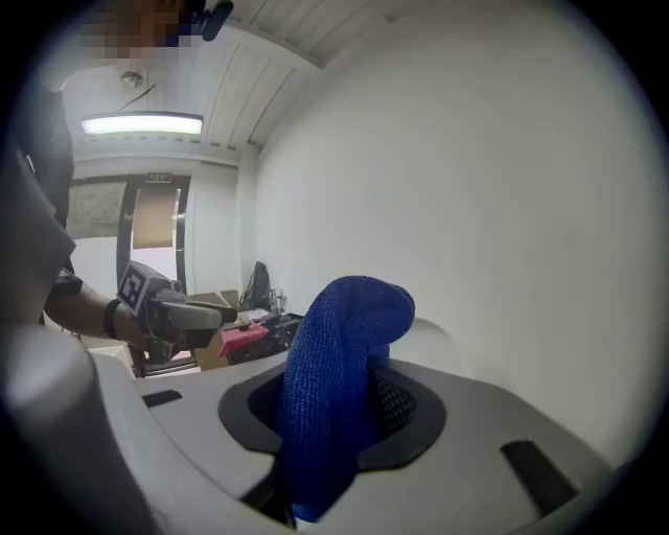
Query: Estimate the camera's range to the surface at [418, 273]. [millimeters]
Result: 472 millimetres
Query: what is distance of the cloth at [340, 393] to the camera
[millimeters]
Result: 66 millimetres
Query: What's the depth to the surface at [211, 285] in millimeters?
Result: 1685 millimetres
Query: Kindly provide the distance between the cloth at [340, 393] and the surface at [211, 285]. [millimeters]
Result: 2257 millimetres
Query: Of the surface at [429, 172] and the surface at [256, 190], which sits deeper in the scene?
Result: the surface at [256, 190]
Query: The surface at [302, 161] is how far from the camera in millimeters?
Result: 1012 millimetres
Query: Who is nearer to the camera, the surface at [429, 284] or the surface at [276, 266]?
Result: the surface at [429, 284]
